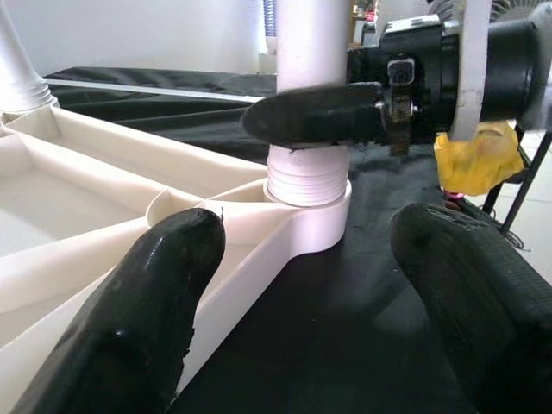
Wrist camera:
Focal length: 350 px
Operator: Camera distance of the yellow bag seen at (x=479, y=159)? Round it.
Robot: around 34 in
Operator: what is distance of the point at (x=77, y=187) to the camera
Round it.
Robot: around 11 in
Operator: i need the depth for the point at (x=20, y=193)
Round it.
Robot: around 11 in
Operator: Does the camera see the point at (x=482, y=73) at a greater distance than the point at (x=33, y=141)?
Robot: nope
Operator: What is the depth value of the point at (x=289, y=224)? Round it.
Robot: around 8 in
